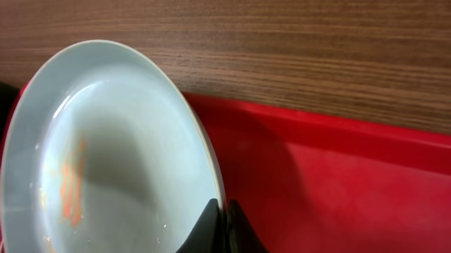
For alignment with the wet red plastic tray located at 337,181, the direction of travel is right.
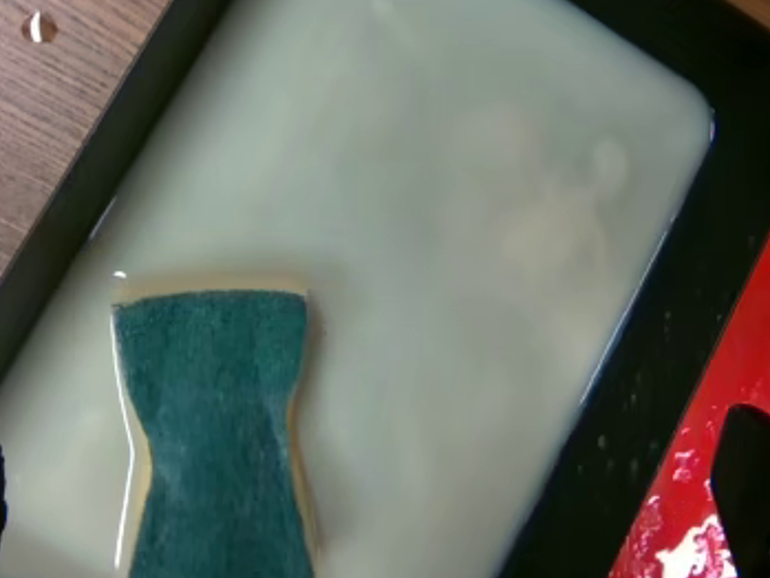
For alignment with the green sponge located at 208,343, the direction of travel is left.
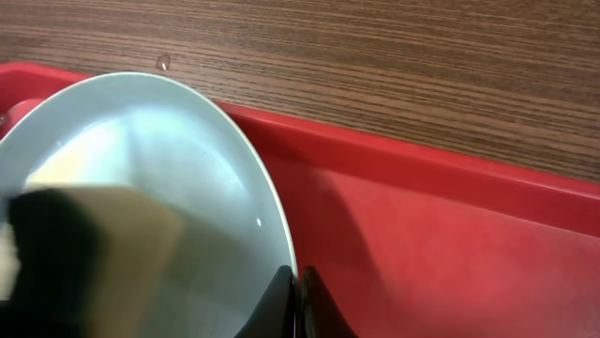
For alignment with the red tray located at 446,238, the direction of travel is right.
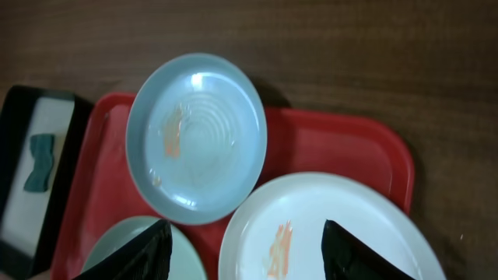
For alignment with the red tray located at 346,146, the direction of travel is right.
